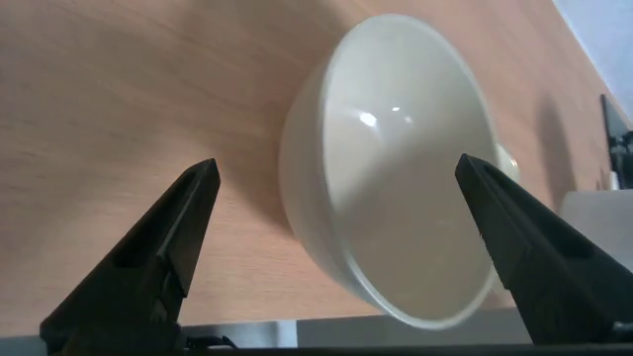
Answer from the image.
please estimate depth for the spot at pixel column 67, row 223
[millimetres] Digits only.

108

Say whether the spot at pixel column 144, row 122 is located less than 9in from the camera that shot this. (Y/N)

Y

